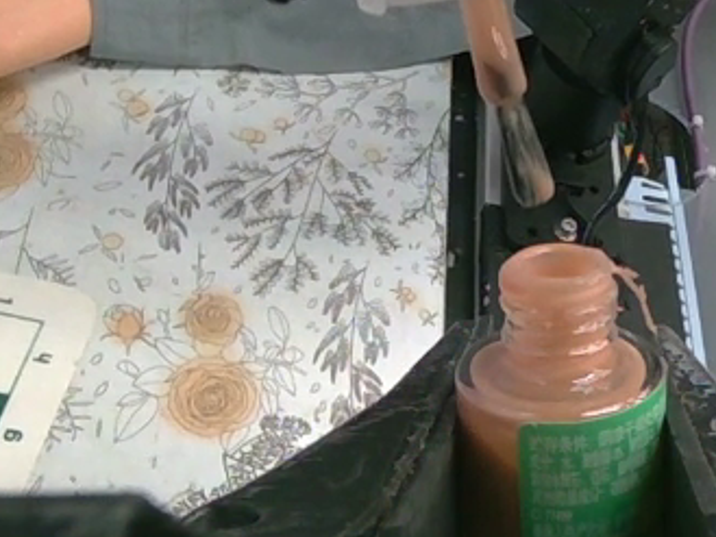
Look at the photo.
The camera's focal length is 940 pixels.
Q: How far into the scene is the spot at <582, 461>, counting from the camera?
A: around 10.0 centimeters
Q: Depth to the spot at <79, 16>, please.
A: around 53.4 centimeters
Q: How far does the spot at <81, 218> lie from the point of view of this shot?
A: around 50.5 centimeters
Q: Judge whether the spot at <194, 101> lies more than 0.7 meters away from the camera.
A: no
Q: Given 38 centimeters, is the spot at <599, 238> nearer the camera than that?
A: no
